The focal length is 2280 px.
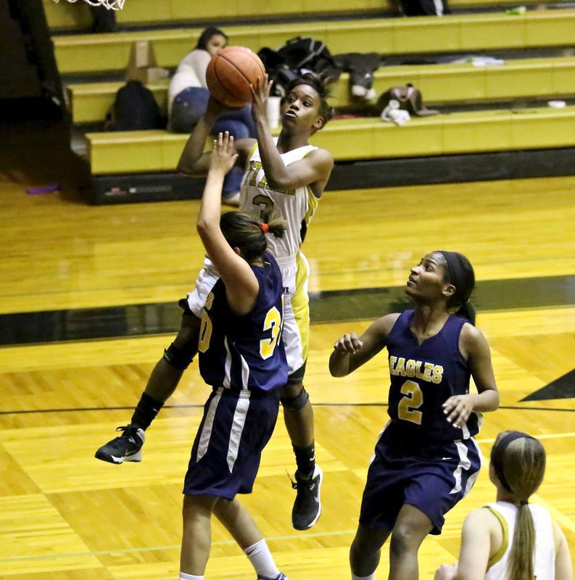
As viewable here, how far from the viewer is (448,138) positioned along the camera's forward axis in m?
21.2

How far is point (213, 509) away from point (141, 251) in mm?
9918

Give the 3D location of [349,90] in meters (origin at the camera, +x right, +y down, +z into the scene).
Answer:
(0.59, -1.89, 21.59)

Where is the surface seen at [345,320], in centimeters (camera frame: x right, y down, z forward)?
(35, 19, 1383)

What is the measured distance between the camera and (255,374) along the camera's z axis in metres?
7.21

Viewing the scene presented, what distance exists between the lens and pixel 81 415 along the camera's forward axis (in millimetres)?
11184

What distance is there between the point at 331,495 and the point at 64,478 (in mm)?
1211

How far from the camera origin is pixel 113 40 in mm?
21849

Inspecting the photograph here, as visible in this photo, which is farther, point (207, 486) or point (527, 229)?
point (527, 229)

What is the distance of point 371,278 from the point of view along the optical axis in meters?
15.5

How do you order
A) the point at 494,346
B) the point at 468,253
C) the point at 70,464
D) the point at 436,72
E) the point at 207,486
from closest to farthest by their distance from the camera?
1. the point at 207,486
2. the point at 70,464
3. the point at 494,346
4. the point at 468,253
5. the point at 436,72

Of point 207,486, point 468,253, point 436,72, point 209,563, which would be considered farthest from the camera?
point 436,72

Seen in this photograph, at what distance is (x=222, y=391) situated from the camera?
7249 mm

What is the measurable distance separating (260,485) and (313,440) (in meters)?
0.79

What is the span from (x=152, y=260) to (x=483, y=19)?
23.9 ft

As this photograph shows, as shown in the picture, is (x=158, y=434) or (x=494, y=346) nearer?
(x=158, y=434)

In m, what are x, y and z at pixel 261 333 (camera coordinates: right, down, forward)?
(-0.08, 0.14, 7.20)

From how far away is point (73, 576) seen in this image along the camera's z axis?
828cm

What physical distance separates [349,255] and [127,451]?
8.45m

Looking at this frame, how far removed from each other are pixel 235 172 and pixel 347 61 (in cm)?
265

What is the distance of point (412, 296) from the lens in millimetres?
6989

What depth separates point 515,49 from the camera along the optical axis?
2327 cm
